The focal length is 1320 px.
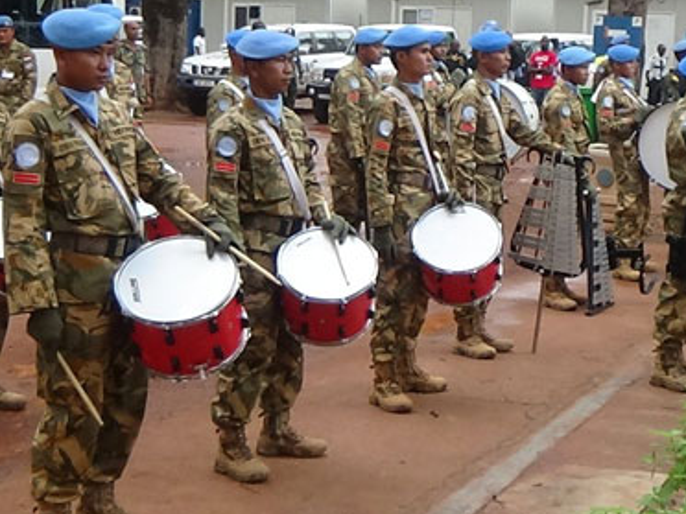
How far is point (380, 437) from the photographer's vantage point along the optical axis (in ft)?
21.6

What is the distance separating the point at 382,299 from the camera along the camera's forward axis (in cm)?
700

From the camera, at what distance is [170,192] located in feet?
16.8

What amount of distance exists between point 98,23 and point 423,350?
4377 mm

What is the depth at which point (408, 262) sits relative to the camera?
22.8ft

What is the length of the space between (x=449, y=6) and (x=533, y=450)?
31.0 metres

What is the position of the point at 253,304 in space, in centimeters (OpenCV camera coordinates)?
(-38, 20, 564)

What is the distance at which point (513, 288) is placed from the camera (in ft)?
35.8

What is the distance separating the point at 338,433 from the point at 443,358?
6.06 ft

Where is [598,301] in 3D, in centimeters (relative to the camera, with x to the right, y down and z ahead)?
(164, 29, 840)

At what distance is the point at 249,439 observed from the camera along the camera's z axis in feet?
21.3

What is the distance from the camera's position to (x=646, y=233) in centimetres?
1171

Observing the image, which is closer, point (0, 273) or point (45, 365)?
point (45, 365)

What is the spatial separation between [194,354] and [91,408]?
402mm

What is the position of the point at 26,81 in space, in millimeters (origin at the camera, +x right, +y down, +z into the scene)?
(-3316, -1840, 13984)

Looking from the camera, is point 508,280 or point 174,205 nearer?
point 174,205

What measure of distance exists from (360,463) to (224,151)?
63.7 inches

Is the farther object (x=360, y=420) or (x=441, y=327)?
(x=441, y=327)

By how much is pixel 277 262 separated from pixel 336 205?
136 inches

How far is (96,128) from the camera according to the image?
15.8ft

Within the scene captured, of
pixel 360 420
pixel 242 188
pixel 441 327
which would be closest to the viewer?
pixel 242 188

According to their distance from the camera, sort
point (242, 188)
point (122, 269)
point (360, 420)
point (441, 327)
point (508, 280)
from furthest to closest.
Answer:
point (508, 280)
point (441, 327)
point (360, 420)
point (242, 188)
point (122, 269)

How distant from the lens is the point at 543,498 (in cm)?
565
